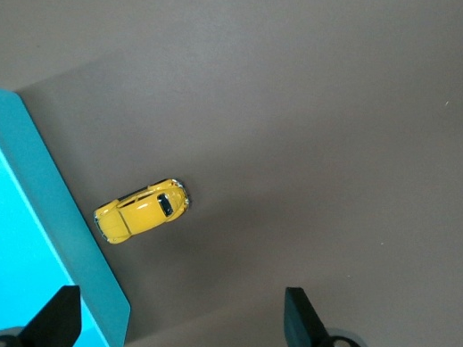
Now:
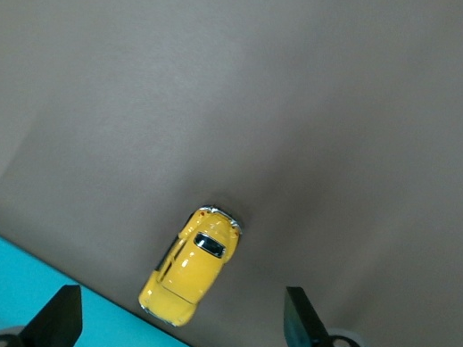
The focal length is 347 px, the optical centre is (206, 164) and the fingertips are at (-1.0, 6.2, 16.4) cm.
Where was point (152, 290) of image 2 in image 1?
[109, 210]
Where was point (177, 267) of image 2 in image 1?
[136, 205]
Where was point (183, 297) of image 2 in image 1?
[127, 226]
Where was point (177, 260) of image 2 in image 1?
[139, 201]
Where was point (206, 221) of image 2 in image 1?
[171, 189]
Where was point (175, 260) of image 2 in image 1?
[138, 201]
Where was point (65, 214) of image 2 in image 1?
[83, 127]
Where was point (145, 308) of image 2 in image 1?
[96, 218]
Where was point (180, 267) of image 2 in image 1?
[138, 206]
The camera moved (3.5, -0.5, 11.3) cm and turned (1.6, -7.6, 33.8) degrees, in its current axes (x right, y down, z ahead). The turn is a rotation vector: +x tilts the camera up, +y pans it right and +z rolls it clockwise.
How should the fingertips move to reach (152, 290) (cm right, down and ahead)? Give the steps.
Match in image 1: (109, 210)
Lens distortion: small
With the camera's turn undone = (109, 210) rotated by (-1.6, 7.6, -33.8) degrees = (198, 251)
Parallax in x = 198 − 152 = 46 px
Pixels from centre = 198 − 206 = -8 px
Depth = (focal length × move right − pixels from centre × move ahead) / parallax = (347 × 3.5 − (-8) × 11.3) / 46 = (1214.5 − (-90.4)) / 46 = 1304.9 / 46 = 28.4 cm
Right of the camera = (x − centre x) × depth / focal length = (152 − 206) × 28.4 / 347 = -4.4 cm
Down from the camera = (y − centre y) × depth / focal length = (290 − 164) × 28.4 / 347 = 10.3 cm
Offset = (right, down, depth) − fingertips = (-4.4, 10.3, 28.4) − (-1.0, 6.2, 16.4) = (-3.4, 4.1, 12.0) cm
Between the fingers? no
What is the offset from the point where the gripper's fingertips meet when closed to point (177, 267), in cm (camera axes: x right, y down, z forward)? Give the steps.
Match in image 1: (136, 205)
Lens distortion: small
With the camera's turn undone = (136, 205) rotated by (-1.6, 7.6, -33.8) degrees = (217, 232)
Parallax in x = 217 − 177 = 40 px
Pixels from centre = 217 − 206 = 11 px
Depth = (focal length × move right − pixels from centre × move ahead) / parallax = (347 × 3.5 − 11 × 11.3) / 40 = (1214.5 − 124.3) / 40 = 1090.2 / 40 = 27.3 cm
Right of the camera = (x − centre x) × depth / focal length = (177 − 206) × 27.3 / 347 = -2.3 cm
Down from the camera = (y − centre y) × depth / focal length = (267 − 164) × 27.3 / 347 = 8.1 cm
Offset = (right, down, depth) − fingertips = (-2.3, 8.1, 27.3) − (-1.0, 6.2, 16.4) = (-1.3, 1.9, 10.9) cm
Between the fingers? no
